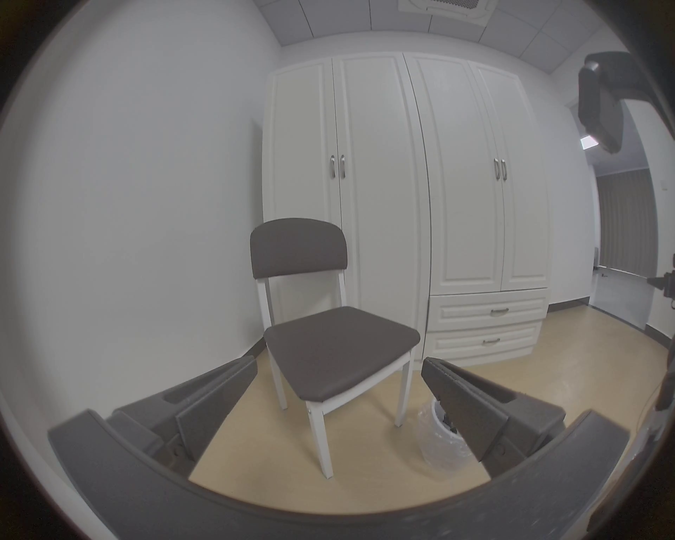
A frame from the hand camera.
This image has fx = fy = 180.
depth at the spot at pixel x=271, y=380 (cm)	86.6
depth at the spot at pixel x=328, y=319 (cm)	63.6
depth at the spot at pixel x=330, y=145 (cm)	75.0
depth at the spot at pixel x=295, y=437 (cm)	53.6
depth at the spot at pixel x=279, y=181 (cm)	82.0
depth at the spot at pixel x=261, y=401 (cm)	71.1
